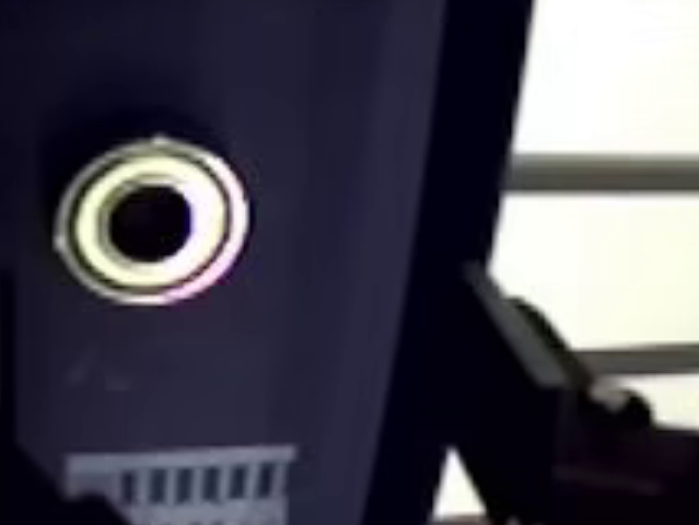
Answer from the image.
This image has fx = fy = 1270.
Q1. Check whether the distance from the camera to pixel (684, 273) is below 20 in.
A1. Yes

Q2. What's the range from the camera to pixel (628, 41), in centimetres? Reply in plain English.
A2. The distance between the lens and pixel (628, 41) is 25.0 cm.

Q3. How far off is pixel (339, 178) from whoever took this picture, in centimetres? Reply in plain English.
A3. The distance between the lens and pixel (339, 178) is 24.2 cm.

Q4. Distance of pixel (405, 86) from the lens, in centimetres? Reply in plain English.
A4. The distance between the lens and pixel (405, 86) is 23.4 cm.

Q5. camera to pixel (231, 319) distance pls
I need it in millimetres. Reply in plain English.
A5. From the lens, pixel (231, 319) is about 253 mm away.

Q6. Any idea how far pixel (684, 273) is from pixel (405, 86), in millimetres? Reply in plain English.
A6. Pixel (684, 273) and pixel (405, 86) are 94 mm apart.

